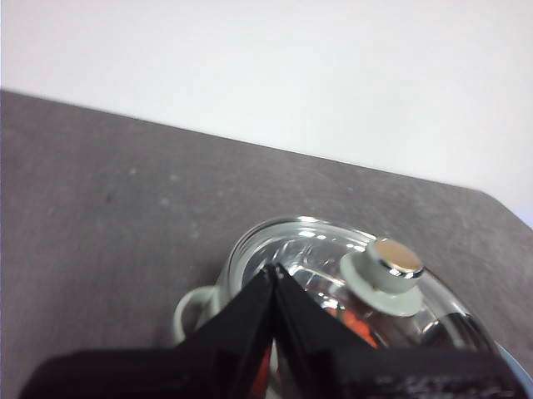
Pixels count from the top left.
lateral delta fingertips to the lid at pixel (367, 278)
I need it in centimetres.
Should be 7.2 cm to the right.
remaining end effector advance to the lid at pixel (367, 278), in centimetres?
13.4 cm along the approach axis.
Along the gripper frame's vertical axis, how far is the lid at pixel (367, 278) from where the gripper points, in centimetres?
I'd say 8.6 cm down.
